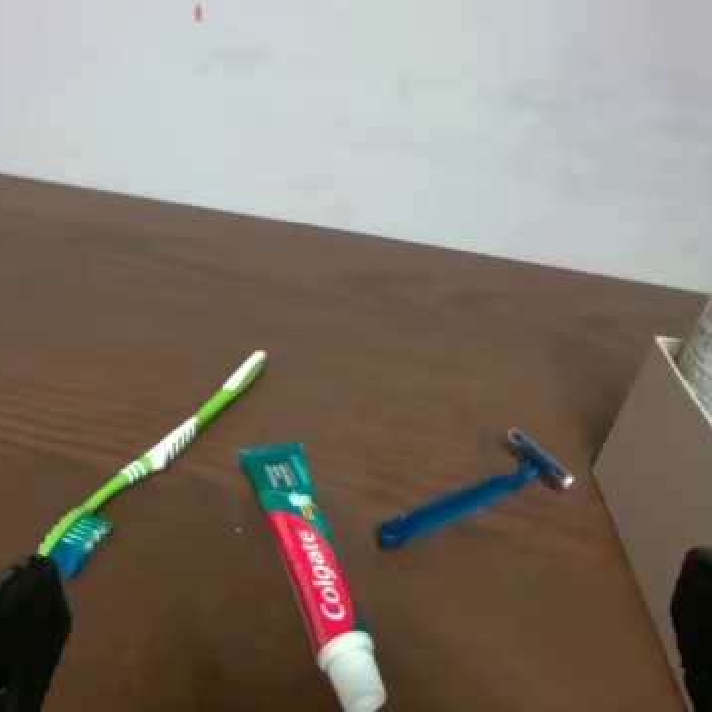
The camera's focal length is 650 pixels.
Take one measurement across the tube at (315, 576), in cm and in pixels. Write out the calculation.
True size ≈ 2.0 cm
Edge pixels: (293, 585), (339, 568)
Apparent size = √((339 − 293)² + (585 − 568)²) = 49 px
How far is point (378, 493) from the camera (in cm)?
33.2
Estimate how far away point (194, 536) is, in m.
0.294
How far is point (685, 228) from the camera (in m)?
0.572
